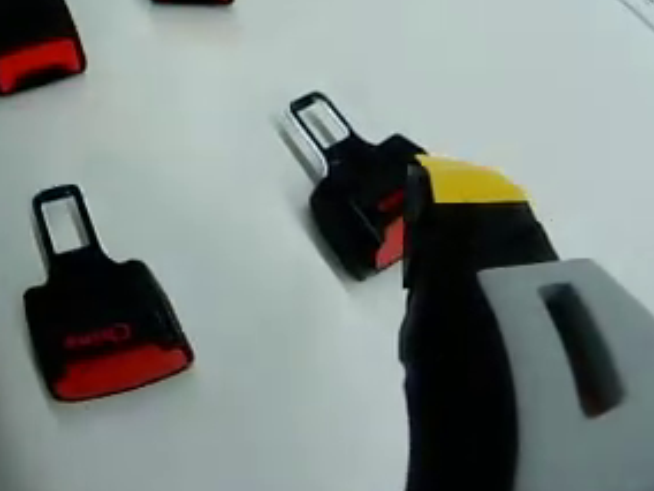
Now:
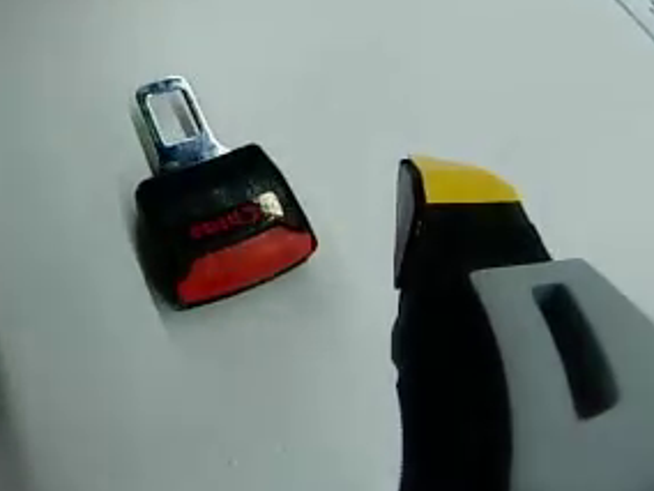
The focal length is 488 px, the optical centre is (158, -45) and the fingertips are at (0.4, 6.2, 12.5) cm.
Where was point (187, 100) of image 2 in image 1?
[333, 109]
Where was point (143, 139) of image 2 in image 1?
[290, 147]
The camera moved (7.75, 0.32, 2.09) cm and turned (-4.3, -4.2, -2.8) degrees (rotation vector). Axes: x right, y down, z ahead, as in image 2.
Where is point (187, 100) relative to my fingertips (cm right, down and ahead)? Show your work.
Match in image 1: (333, 109)
Lens distortion: too large to triangulate
Estimated depth ≈ 19.0 cm
Right of the camera ≈ 1.2 cm
Down from the camera ≈ 5.8 cm
From the fingertips = (right, down, depth) − fingertips = (1.2, 5.8, 19.0) − (0.4, 6.2, 12.5) = (0.8, -0.4, 6.5) cm
Between the fingers? no
